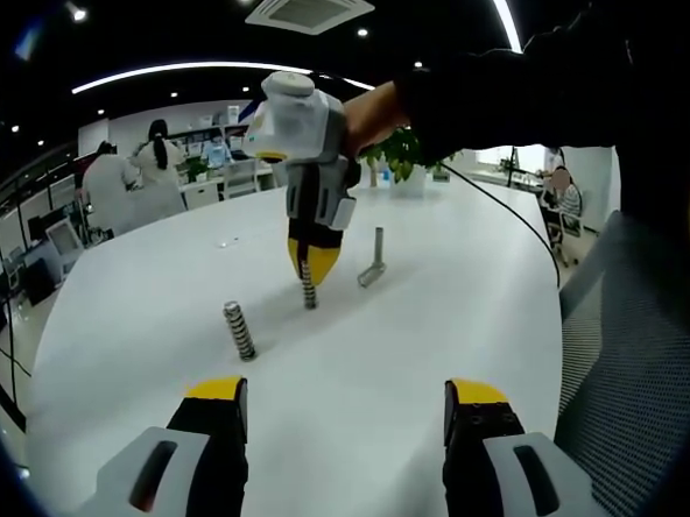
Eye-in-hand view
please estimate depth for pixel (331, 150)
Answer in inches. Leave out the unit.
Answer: 7.5
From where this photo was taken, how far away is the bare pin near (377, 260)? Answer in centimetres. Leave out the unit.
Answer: 35.9
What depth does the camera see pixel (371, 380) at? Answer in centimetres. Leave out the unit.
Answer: 18.0
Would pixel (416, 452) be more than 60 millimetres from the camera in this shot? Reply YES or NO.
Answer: YES.
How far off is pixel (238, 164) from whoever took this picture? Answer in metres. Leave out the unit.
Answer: 2.754
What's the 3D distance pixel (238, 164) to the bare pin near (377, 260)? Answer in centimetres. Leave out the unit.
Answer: 301.5
